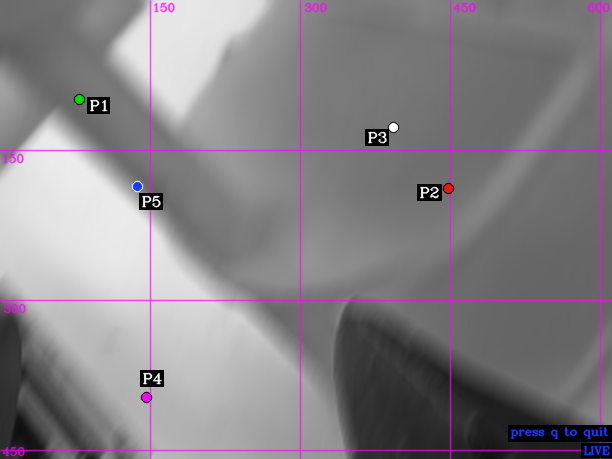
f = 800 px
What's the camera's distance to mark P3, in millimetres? 341 millimetres.
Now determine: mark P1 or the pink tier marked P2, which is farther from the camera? The pink tier marked P2.
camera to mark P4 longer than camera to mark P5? Yes.
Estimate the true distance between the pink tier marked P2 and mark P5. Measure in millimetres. 117 millimetres.
